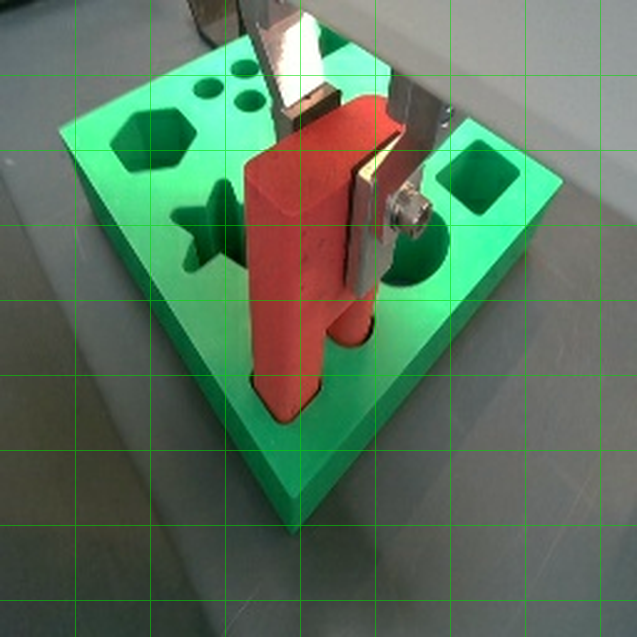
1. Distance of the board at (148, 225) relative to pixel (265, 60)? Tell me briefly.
Close to 12.0 centimetres.
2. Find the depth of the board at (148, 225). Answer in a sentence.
I'd say 21.2 centimetres.
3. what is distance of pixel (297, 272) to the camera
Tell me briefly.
Looks like 11.8 centimetres.
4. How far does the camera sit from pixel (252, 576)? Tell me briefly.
Looks like 18.3 centimetres.
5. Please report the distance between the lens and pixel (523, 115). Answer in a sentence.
It's 6.2 centimetres away.
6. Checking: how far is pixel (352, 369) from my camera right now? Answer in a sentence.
Pixel (352, 369) sits about 18.0 centimetres away.
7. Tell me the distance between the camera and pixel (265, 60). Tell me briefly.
Close to 12.0 centimetres.
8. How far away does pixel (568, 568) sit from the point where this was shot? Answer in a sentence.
It's roughly 19.2 centimetres from the lens.
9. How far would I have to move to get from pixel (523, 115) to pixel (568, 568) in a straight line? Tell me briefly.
About 19.8 centimetres apart.
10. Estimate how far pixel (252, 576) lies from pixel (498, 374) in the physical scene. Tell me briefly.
Around 16.7 centimetres.
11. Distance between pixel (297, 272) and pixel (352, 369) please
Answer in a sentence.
My estimate is 7.1 centimetres.
